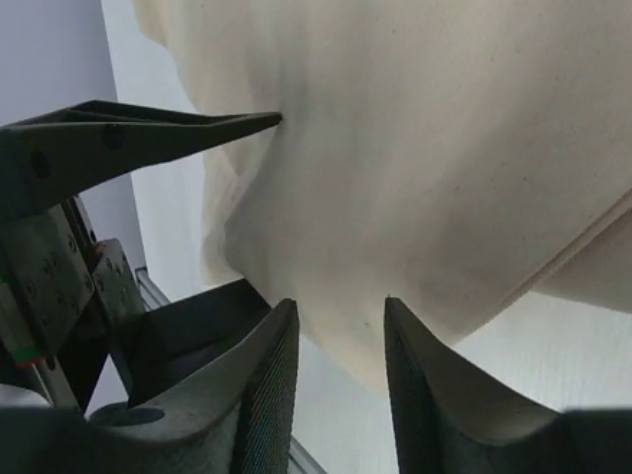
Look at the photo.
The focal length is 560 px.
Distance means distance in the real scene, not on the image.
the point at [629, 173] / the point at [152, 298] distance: 27 inches
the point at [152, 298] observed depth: 29 inches
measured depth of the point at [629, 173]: 5 inches
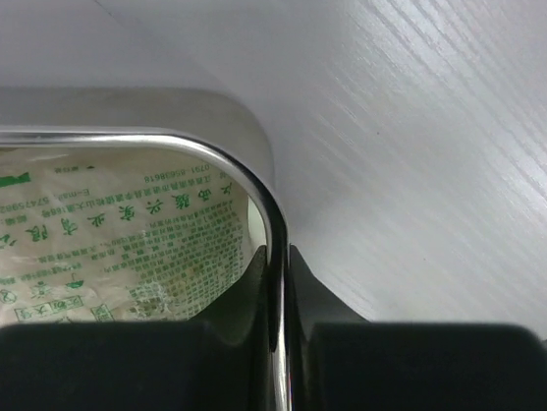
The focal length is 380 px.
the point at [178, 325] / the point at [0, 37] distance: 5 inches
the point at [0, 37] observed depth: 5 inches
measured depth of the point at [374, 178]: 5 inches
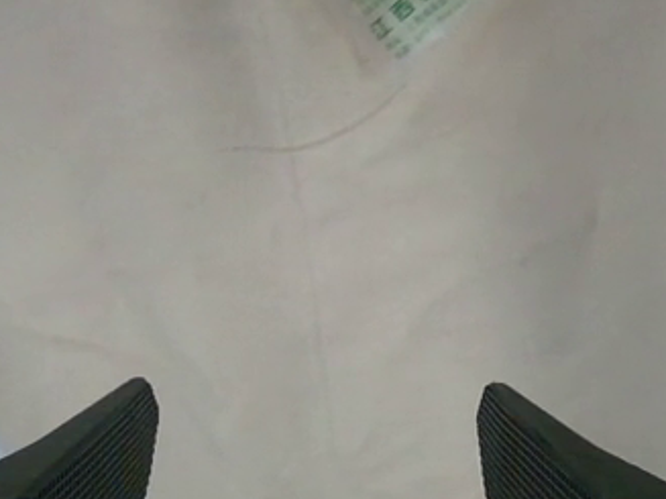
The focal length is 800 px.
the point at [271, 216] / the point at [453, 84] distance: 3 inches
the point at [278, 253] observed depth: 11 inches
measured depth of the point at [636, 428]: 12 inches
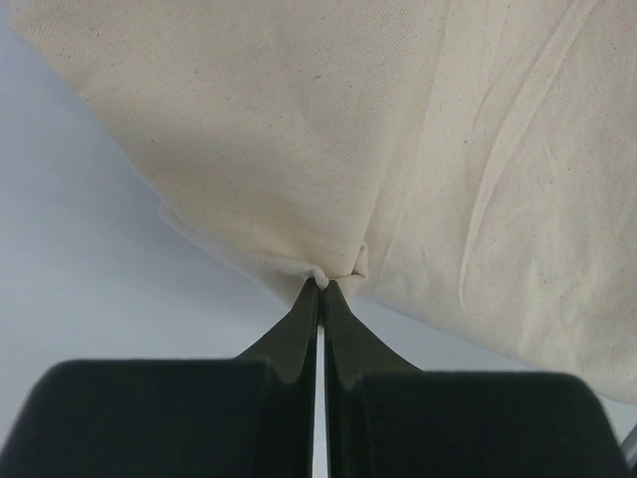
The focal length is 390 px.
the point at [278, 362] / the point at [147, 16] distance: 5 inches
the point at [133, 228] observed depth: 8 inches
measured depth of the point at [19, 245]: 8 inches
